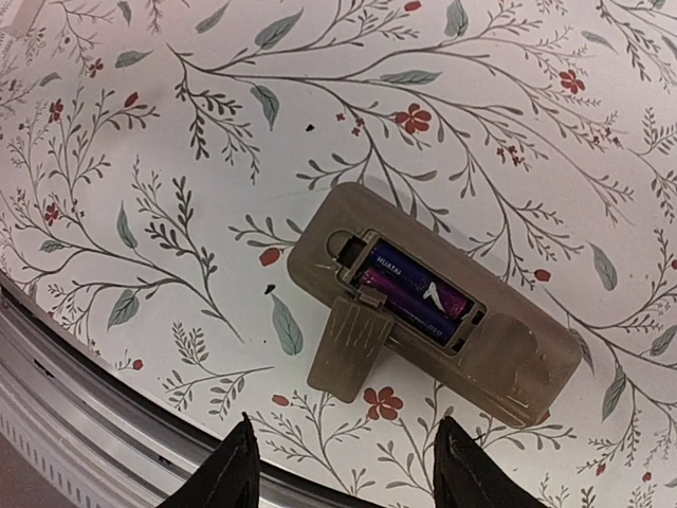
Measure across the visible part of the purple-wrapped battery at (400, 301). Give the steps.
Physical size ≈ 4.2 cm
Edge pixels: (361, 275), (451, 335)
Apparent size = √((451 − 361)² + (335 − 275)²) = 108 px
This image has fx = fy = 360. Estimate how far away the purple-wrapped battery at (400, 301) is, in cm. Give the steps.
Distance from the camera = focal length × physical size ÷ apparent size = 360 × 4.2 ÷ 108 = 14.0 cm
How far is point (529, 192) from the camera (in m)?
0.15
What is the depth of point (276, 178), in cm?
16.5
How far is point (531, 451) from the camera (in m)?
0.14
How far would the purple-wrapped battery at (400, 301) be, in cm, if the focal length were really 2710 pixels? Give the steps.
Distance from the camera = focal length × physical size ÷ apparent size = 2710 × 4.2 ÷ 108 = 105.4 cm
